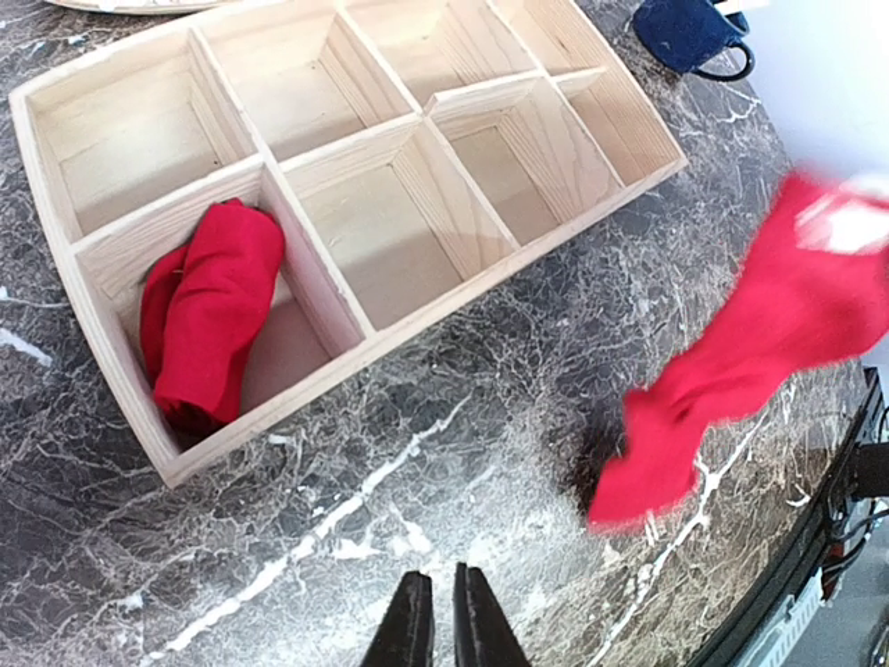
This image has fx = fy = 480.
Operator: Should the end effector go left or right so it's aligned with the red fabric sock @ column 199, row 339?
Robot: Left for the red fabric sock @ column 199, row 339.
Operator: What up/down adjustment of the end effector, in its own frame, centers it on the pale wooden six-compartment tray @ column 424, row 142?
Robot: Move 8.1 centimeters up.
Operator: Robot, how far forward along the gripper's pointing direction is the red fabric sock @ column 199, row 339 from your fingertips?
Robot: Still 6.4 centimeters.
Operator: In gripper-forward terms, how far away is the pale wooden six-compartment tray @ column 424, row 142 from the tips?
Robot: 15.6 centimeters.
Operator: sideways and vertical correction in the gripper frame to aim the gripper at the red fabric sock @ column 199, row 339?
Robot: The gripper should go 7.6 centimeters left and 2.7 centimeters up.
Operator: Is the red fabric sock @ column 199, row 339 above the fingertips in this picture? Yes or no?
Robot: Yes.
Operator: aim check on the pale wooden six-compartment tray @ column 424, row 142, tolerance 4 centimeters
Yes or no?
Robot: no
